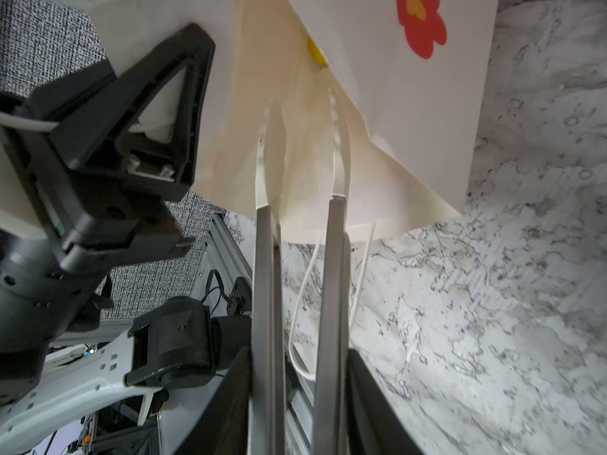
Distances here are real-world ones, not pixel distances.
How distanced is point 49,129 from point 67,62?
430 mm

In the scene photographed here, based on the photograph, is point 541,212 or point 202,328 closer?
point 541,212

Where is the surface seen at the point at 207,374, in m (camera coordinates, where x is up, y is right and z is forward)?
(-0.155, -0.109, 0.293)

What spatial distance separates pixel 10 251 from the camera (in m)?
0.118

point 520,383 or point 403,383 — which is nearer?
point 520,383

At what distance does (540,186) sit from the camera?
0.508ft

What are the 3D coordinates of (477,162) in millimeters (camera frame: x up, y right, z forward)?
(44, 125, 183)

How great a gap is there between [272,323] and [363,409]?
0.035 m

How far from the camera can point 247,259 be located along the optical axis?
438 millimetres

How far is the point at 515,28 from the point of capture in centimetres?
17.4

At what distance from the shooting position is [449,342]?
0.184m

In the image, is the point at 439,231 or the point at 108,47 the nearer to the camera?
the point at 108,47

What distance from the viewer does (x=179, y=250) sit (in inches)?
5.83

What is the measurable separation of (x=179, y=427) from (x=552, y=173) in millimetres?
766

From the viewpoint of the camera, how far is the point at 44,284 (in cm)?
12.9

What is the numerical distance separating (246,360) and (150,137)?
117mm

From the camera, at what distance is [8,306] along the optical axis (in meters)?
0.128
